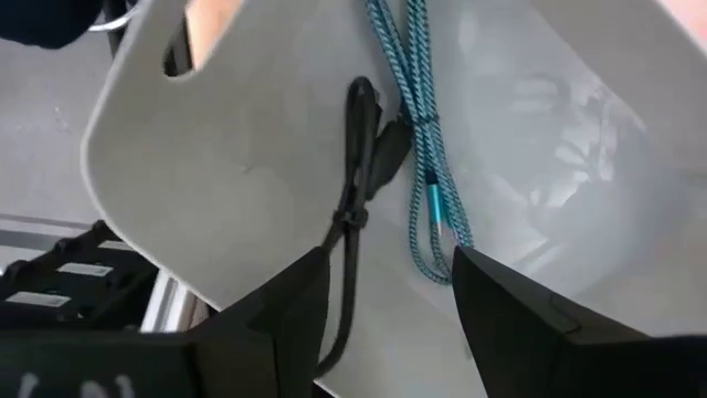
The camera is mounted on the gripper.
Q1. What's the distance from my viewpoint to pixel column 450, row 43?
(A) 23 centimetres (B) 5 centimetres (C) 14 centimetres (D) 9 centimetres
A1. (C) 14 centimetres

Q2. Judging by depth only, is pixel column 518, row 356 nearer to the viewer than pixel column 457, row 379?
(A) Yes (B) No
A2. (A) Yes

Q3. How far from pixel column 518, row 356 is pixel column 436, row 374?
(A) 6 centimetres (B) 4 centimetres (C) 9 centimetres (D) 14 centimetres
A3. (C) 9 centimetres

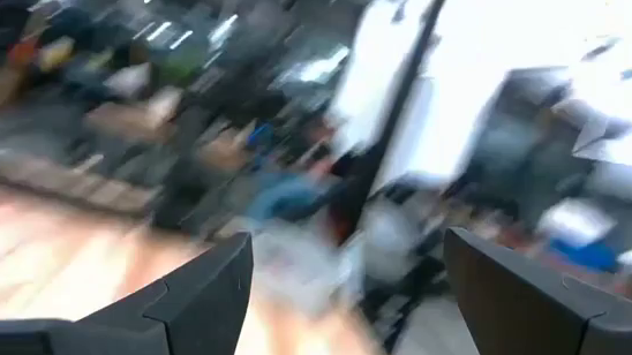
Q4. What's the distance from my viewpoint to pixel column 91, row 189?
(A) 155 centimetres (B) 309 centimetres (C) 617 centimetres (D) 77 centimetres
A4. (D) 77 centimetres

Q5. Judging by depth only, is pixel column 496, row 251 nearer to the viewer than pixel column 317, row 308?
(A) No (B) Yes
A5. (B) Yes

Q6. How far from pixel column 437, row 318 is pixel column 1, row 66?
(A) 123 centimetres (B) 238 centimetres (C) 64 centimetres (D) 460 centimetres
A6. (D) 460 centimetres

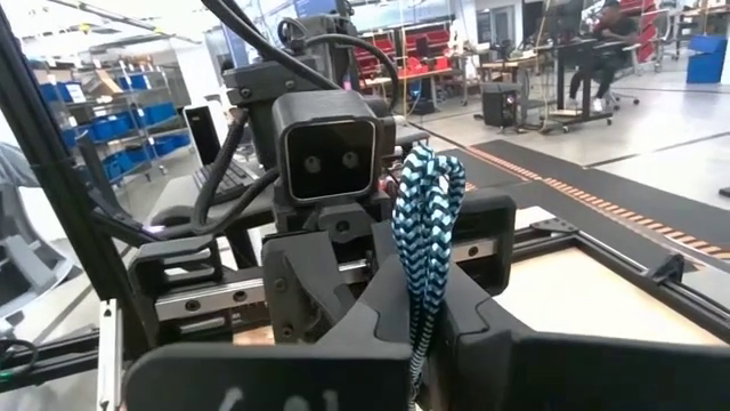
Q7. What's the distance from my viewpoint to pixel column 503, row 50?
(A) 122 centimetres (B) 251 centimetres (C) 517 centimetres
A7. (C) 517 centimetres

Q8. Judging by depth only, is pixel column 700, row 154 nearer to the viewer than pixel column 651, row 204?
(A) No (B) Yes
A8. (A) No

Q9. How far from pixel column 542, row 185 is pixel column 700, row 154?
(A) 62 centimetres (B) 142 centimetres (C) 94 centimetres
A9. (B) 142 centimetres

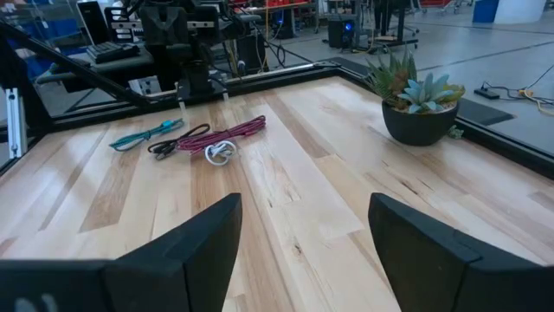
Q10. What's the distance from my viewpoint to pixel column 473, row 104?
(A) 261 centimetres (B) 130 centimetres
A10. (A) 261 centimetres

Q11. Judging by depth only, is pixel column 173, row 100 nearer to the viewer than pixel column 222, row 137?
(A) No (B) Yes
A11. (A) No

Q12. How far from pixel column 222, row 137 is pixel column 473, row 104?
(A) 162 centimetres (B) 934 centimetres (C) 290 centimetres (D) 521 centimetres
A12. (C) 290 centimetres

